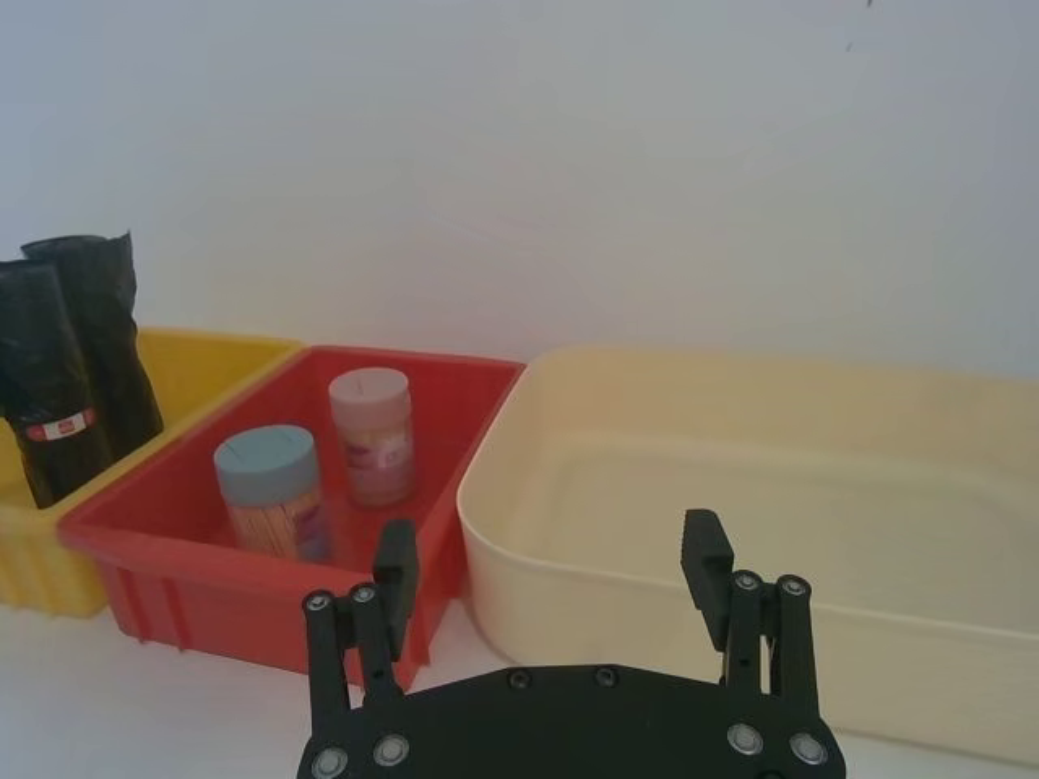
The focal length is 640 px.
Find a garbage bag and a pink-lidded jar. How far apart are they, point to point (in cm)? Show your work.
Garbage bag: at (94, 266), depth ≈ 37.2 cm
Pink-lidded jar: at (369, 398), depth ≈ 38.4 cm
Gap across the image ≈ 17.8 cm
Depth gap = 38.4 - 37.2 = 1.2 cm
Distance = √(gap across the image² + depth gap²) = √(17.8² + 1.2²) = 17.8 cm
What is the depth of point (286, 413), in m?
0.446
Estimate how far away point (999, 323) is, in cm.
43.8
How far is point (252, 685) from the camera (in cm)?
30.4
